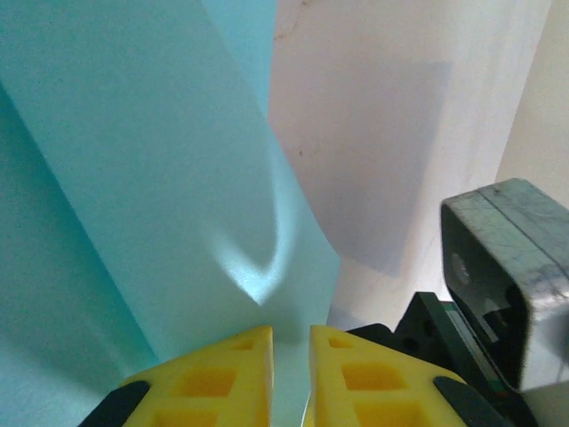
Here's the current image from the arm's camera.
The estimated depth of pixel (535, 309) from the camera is 7.3 cm.
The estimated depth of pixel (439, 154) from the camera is 25.4 cm.
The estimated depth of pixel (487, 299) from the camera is 9.3 cm.
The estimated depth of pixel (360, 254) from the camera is 19.0 cm.
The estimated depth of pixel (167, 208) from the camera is 7.2 cm.
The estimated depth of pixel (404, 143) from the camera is 19.4 cm.
